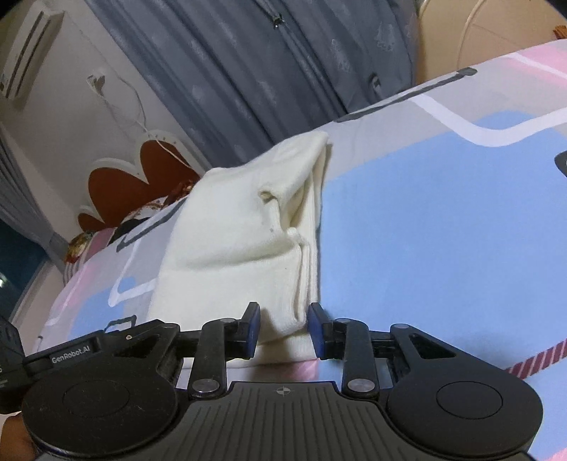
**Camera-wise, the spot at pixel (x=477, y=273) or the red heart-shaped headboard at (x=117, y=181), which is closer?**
the spot at pixel (x=477, y=273)

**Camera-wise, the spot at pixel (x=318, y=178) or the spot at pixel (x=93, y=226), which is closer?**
the spot at pixel (x=318, y=178)

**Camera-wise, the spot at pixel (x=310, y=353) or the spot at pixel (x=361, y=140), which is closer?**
the spot at pixel (x=310, y=353)

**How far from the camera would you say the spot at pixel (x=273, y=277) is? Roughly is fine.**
160 mm

